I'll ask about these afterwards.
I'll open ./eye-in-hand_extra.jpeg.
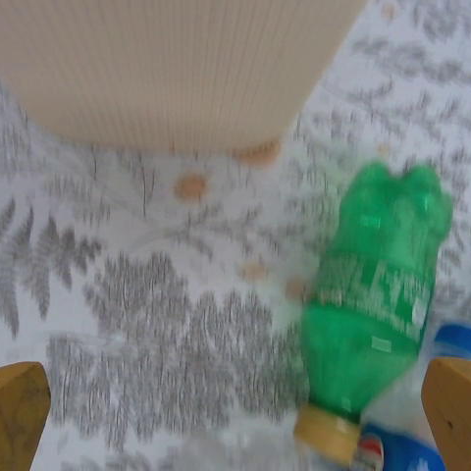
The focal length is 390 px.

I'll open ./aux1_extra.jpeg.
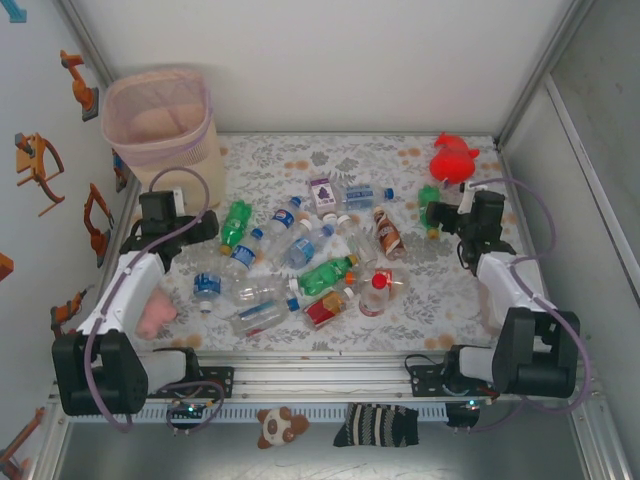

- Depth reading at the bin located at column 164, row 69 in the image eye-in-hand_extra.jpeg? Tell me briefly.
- Maybe 0.175 m.
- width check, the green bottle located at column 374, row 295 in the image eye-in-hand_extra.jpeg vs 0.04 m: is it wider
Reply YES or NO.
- YES
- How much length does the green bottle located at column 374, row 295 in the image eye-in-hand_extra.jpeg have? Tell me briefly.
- Maybe 0.156 m.
